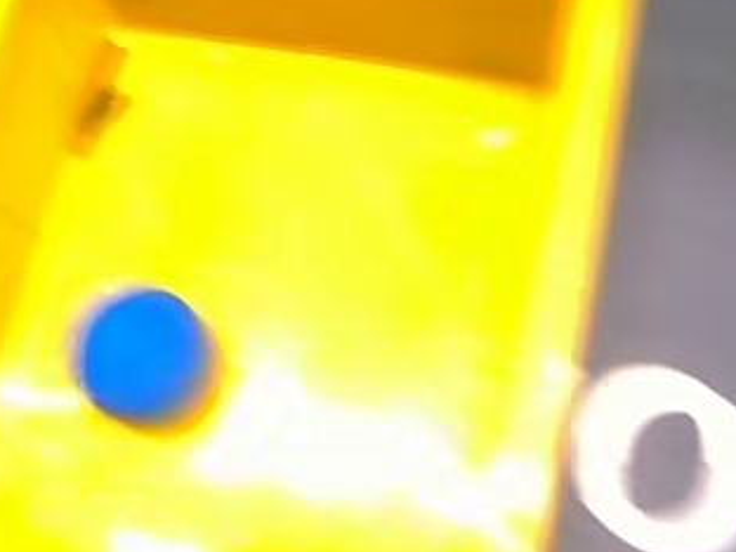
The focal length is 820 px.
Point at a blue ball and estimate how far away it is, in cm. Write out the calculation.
Location: (142, 347)
Opposite edges: (76, 356), (211, 356)
Size in the image = 211 - 76 = 135 px
Real size ≈ 3.1 cm
Depth = focal length · real size / size in the image = 820 · 3.1 / 135 = 18.8 cm
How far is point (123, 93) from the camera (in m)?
0.226
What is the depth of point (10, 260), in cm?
20.8
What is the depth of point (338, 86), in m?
0.220
